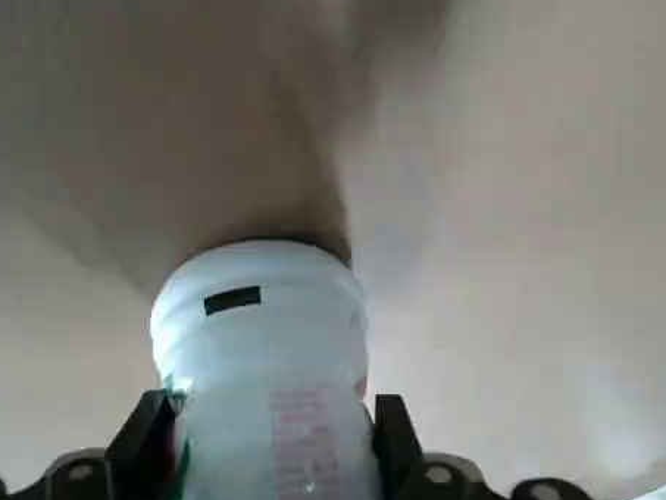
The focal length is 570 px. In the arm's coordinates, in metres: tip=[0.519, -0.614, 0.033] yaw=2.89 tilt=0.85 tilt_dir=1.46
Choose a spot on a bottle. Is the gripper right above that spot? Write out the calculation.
Bottle: pixel (268, 386)
Where the gripper would land: (261, 298)
Gap right in the image ~ 0.000 m
Gap up in the image ~ 0.029 m (measured in the arm's xy plane; from this camera angle, the point appears below the landing spot)
Image right, in the arm's axes = (cos(yaw), sin(yaw)) = (cos(2.89), sin(2.89)) = (-0.969, 0.249)
Image up, in the arm's axes = (-sin(yaw), cos(yaw)) = (-0.249, -0.969)
Move = gap right * image right + gap up * image up = 0.000 * (-0.969, 0.249) + 0.029 * (-0.249, -0.969) = (-0.007, -0.028) m
Target = tip + move = (0.519, -0.614) + (-0.007, -0.028) = (0.512, -0.642) m
Length of the move = sqrt((-0.007)**2 + (-0.028)**2) = 0.029 m
Lined up (within 0.02 m)? 0.029 >= 0.02, so no
